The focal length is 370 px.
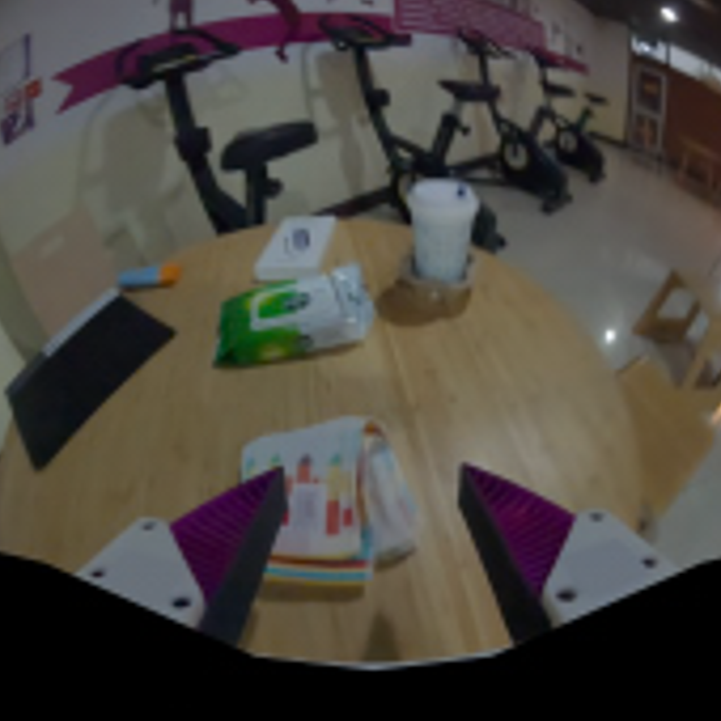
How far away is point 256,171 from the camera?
1029mm

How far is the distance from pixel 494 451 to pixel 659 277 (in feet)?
8.578

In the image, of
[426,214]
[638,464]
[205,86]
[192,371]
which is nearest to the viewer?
[638,464]

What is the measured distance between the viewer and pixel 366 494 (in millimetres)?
278

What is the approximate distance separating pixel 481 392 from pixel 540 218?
2723 mm

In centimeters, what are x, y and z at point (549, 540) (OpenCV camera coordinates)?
(5.3, 5.2, 8.6)

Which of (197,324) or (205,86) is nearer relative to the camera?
(197,324)

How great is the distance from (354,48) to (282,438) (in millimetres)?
2160

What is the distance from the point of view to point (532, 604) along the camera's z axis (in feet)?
0.212

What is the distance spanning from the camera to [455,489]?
0.327 m

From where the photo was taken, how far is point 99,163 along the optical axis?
1.291 meters

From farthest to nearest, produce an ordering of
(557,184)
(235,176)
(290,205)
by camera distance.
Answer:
(557,184), (290,205), (235,176)

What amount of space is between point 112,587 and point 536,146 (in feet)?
10.516

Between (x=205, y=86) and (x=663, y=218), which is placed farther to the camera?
(x=663, y=218)

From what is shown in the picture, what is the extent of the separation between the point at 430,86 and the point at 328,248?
2658 millimetres

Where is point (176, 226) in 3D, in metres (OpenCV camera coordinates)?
(-1.052, -0.734, 1.815)

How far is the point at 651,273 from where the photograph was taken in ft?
6.443

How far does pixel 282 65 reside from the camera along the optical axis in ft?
5.254

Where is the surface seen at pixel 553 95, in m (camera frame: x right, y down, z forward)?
(1.453, -1.978, 1.969)

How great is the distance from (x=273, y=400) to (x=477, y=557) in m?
0.273

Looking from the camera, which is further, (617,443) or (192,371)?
(192,371)

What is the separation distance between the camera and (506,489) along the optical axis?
0.122m

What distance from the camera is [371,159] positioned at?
2.426 metres
